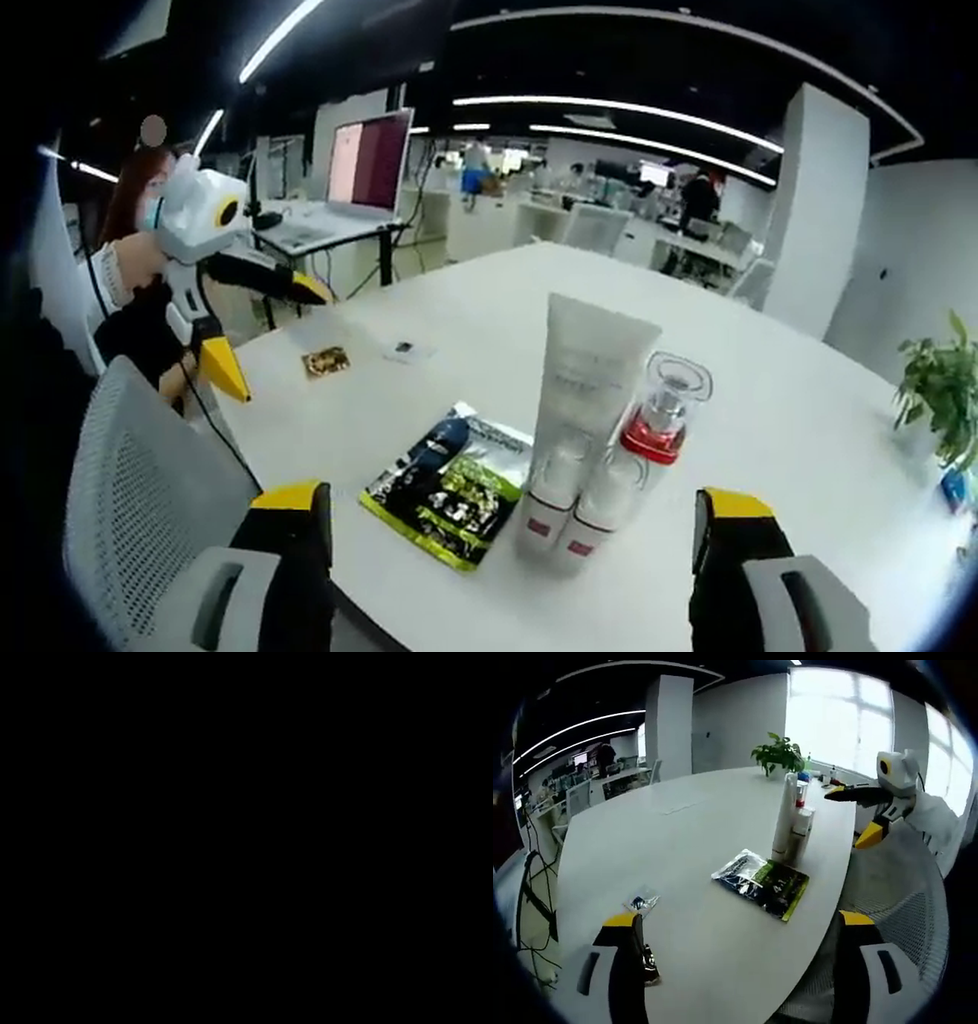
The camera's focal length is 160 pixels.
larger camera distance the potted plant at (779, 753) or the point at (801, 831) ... the potted plant at (779, 753)
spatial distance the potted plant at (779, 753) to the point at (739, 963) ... 112 centimeters
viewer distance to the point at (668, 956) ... 16 centimeters
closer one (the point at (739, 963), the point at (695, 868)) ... the point at (739, 963)
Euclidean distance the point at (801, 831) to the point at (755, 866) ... 12 centimeters
